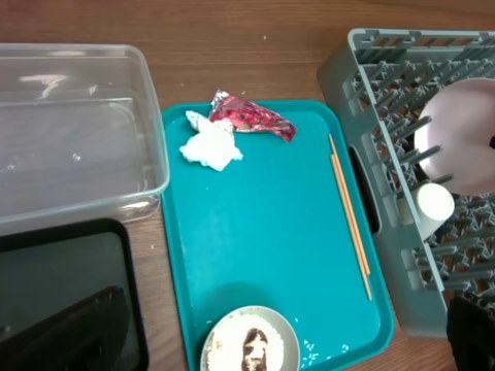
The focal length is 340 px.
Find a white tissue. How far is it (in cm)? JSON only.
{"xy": [209, 148], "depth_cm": 46.9}
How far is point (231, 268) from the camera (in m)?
0.46
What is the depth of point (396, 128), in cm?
60.1
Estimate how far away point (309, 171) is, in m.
0.55
